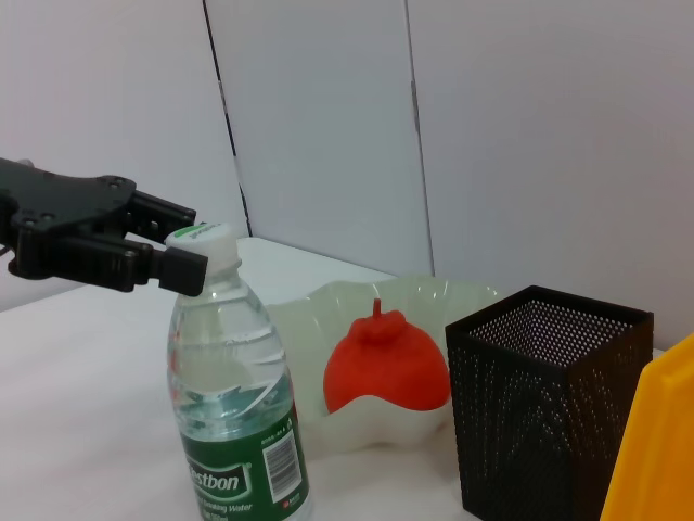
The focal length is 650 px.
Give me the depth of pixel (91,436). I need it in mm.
Approximately 499 millimeters.

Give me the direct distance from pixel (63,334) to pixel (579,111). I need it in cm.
About 55.8 centimeters apart.

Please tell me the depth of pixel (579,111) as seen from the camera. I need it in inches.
I'd say 19.3 inches.

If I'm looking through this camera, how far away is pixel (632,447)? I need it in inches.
Its depth is about 9.8 inches.

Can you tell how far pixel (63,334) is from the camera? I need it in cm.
I'd estimate 70.8 centimeters.

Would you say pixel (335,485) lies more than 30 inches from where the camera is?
Nope.

